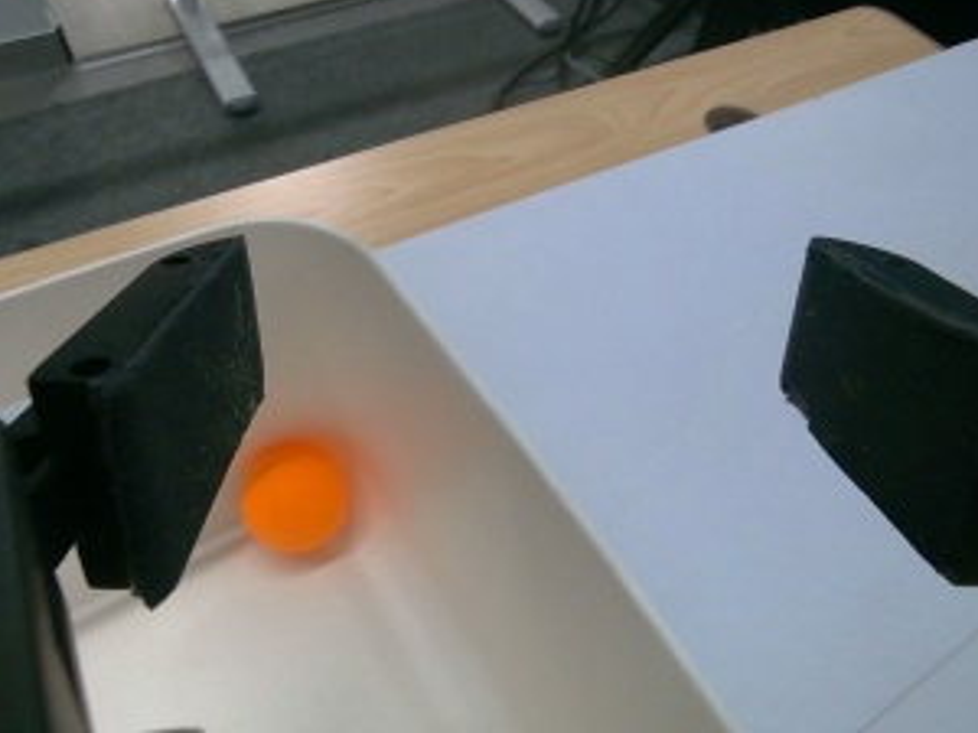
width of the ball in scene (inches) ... 1.5
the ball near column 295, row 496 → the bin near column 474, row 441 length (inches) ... 4.5
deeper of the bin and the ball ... ball
